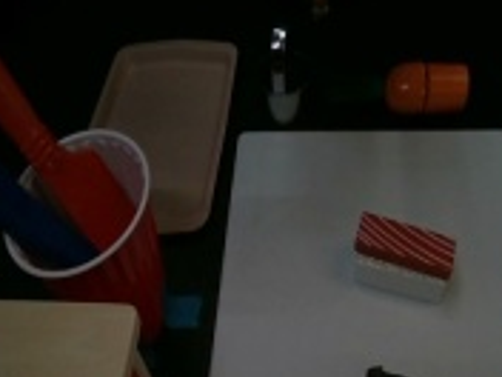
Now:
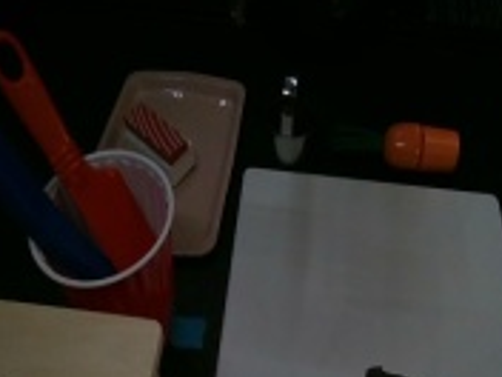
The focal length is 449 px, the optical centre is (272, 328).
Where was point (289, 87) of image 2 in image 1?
[278, 40]
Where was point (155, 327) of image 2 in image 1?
[130, 311]
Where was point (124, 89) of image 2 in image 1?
[113, 67]
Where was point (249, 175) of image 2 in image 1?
[243, 140]
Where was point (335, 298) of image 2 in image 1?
[335, 261]
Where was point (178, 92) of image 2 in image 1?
[169, 63]
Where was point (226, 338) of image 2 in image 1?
[222, 314]
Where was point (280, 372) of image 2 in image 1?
[279, 345]
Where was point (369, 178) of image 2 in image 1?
[371, 128]
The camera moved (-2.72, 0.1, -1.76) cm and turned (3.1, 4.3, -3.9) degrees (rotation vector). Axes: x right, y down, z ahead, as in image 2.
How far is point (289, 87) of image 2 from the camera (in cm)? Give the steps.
Match in image 1: (278, 40)
Lens distortion: small, but non-square pixels can throw off triangulation
Depth ~ 40.6 cm
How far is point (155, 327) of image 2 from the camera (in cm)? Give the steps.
Match in image 1: (130, 311)
Lens distortion: small
With the camera's turn undone = (130, 311) rotated by (-3.1, -4.3, 3.9) degrees = (93, 324)
Disparity in x = 93 - 155 = -62 px
Pixels from centre = 93 - 272 = -179 px
Depth = (focal length * move right - pixels from centre * move ahead) / disparity = (449 * (-2.72) - (-179) * (-1.76)) / (-62) = (-1221.28 - 315.04) / (-62) = -1536.32 / (-62) = 24.8 cm
